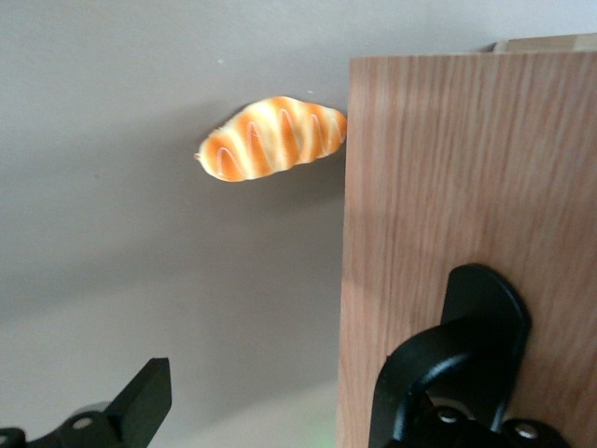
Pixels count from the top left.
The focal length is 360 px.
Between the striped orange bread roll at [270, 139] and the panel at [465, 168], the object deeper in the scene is the striped orange bread roll.
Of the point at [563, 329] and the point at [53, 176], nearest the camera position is the point at [563, 329].
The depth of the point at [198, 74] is 29.8 cm.
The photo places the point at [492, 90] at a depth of 10.8 cm.
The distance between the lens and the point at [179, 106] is 30.2 cm.
